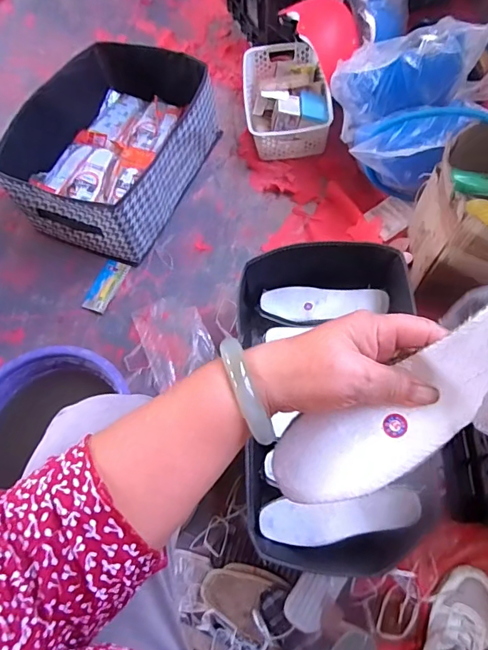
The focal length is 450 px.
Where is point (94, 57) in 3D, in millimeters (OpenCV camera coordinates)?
(-339, -613, 1058)

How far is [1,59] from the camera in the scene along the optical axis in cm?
136.1

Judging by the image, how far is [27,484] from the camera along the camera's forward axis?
29.1 centimetres

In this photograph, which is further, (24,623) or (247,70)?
(247,70)

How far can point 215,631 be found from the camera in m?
0.685

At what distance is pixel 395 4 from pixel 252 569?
47.44 inches

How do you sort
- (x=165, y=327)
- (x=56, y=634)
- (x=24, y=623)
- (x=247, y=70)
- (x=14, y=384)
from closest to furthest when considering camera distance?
(x=24, y=623) → (x=56, y=634) → (x=14, y=384) → (x=165, y=327) → (x=247, y=70)

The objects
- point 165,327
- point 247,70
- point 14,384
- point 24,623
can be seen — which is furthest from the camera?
point 247,70

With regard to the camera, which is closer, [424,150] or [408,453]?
[408,453]

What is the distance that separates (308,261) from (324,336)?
0.535m

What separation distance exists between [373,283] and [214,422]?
1.996 feet

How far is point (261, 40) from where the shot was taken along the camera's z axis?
1.139 meters

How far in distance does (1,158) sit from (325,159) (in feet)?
2.273

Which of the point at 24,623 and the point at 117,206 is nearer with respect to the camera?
the point at 24,623

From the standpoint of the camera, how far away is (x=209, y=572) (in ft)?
2.352

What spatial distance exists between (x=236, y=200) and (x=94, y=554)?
35.26 inches

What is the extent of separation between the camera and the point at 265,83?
1.084 metres

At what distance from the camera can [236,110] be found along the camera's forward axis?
3.894 ft

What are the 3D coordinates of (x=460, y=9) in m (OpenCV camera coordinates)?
(0.648, -0.940, 1.314)

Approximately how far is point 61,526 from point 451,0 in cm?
165.1

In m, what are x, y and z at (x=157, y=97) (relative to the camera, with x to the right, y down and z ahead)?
(-0.210, -0.561, 1.132)

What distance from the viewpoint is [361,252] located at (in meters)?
0.778

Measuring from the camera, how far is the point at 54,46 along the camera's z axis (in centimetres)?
135.7
